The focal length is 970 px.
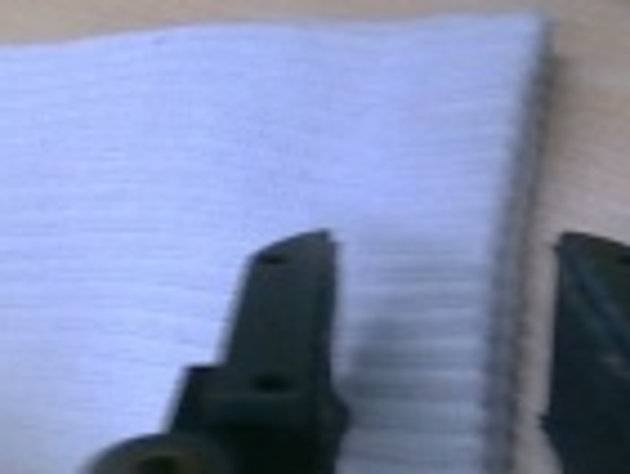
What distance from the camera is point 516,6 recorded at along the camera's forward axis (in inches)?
5.23

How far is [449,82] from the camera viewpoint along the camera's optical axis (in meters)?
0.129

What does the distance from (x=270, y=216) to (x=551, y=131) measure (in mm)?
37

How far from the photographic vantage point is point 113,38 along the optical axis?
0.511 ft

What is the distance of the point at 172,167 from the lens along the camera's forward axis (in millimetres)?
141

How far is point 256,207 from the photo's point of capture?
0.414 feet

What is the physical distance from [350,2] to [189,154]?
0.032 m

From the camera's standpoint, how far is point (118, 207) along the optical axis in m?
0.141

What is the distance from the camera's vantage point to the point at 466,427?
0.101 metres

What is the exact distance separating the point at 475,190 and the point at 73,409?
61 millimetres

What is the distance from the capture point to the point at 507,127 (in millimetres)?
122

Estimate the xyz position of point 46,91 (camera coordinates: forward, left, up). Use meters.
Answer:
(0.156, 0.042, 0.023)

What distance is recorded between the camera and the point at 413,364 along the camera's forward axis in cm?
9.6

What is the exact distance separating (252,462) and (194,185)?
0.072 meters

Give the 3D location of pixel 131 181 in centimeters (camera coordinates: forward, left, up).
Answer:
(14.2, 2.6, 0.8)

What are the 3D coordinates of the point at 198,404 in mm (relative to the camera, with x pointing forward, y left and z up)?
(74, 9, -13)

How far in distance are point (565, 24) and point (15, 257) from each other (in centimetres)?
8.5

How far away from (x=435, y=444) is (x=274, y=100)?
58 millimetres
